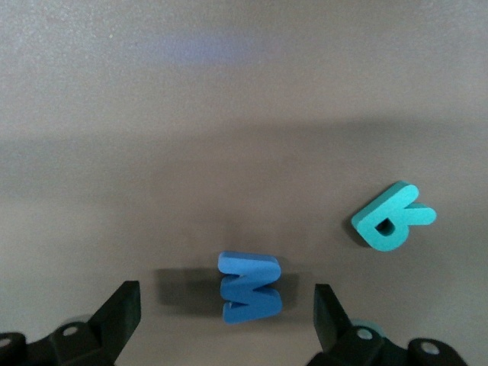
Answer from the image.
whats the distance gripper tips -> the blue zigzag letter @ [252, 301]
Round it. Approximately 2 centimetres
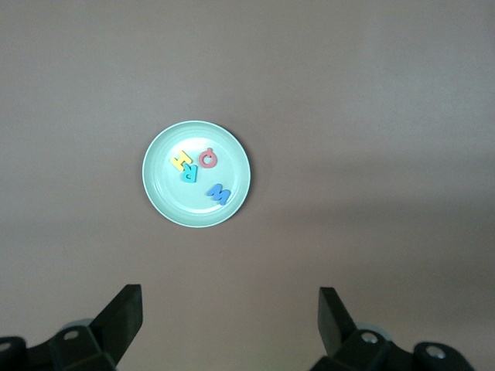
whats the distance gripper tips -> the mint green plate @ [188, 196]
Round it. Approximately 43 centimetres
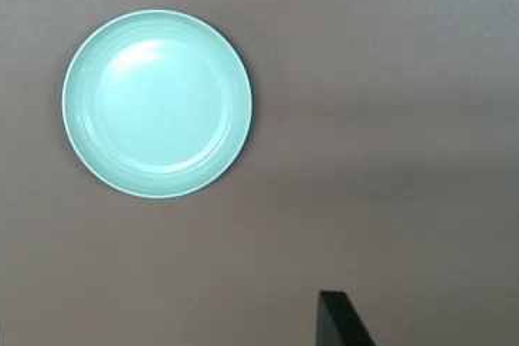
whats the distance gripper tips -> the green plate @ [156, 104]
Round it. Approximately 44 centimetres
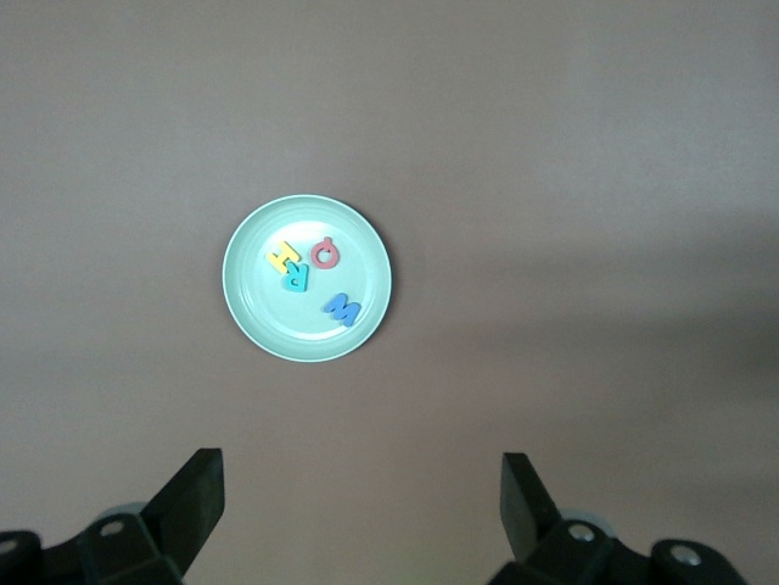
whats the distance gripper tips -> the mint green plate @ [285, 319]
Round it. Approximately 44 centimetres
